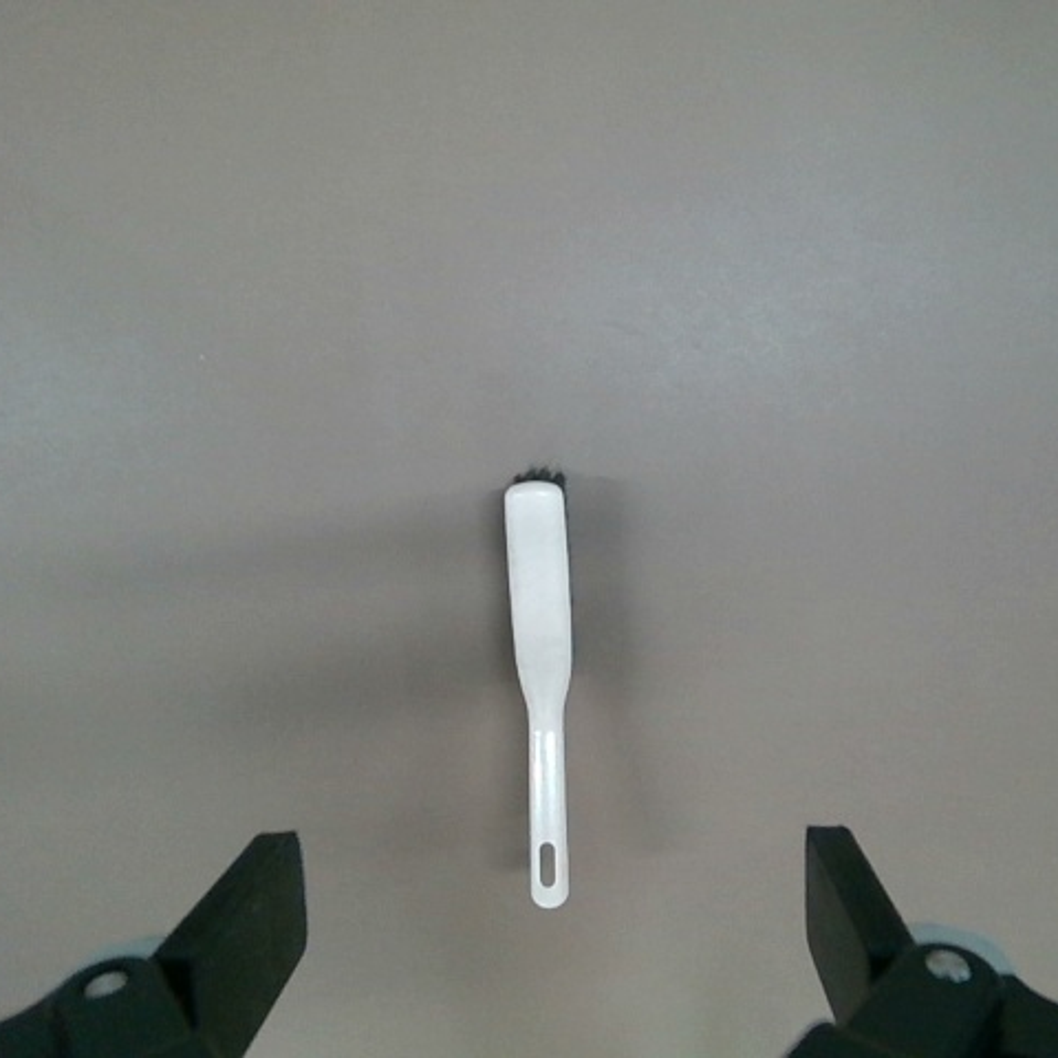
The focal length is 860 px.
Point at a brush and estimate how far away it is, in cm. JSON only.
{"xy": [534, 594], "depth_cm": 56.5}
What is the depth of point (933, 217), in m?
0.56
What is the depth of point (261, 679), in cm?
61.8
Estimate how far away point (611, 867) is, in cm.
64.3
